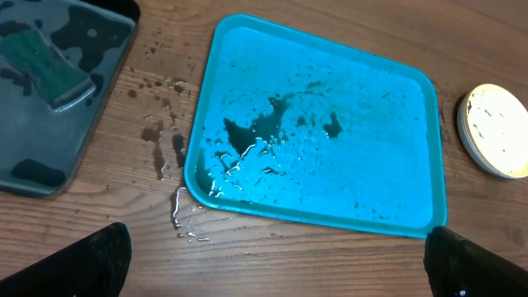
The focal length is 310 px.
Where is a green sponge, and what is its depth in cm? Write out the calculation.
Position in the image: (46, 60)
Endpoints: (14, 33), (78, 101)
Apparent size = sqrt((78 - 14)^2 + (101 - 33)^2) = 93 px
Physical size: about 11.4 cm
Distance from the camera = focal length * physical size / apparent size = 310 * 11.4 / 93 = 38.0 cm
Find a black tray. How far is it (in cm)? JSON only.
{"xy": [6, 163], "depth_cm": 33.0}
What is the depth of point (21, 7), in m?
0.39
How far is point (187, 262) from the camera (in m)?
0.36
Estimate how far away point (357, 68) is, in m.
0.54
